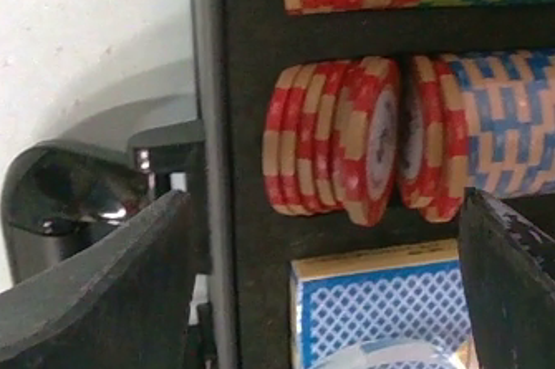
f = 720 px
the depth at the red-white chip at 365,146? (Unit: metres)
0.163
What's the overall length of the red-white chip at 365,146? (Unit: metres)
0.039
